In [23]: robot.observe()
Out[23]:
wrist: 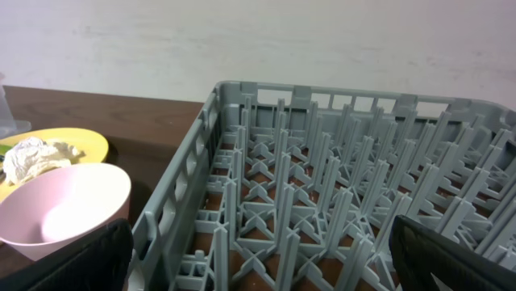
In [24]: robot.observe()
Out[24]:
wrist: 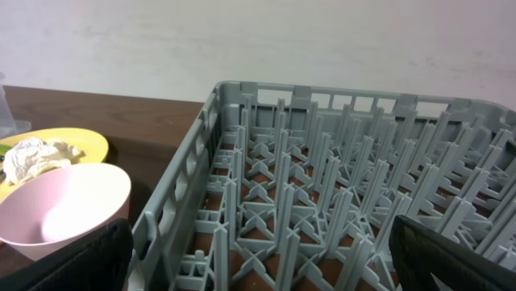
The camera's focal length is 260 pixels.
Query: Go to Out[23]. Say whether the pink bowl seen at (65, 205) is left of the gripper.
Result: Yes.
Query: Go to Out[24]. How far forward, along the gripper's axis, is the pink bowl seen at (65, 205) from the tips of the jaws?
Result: About 170 millimetres.
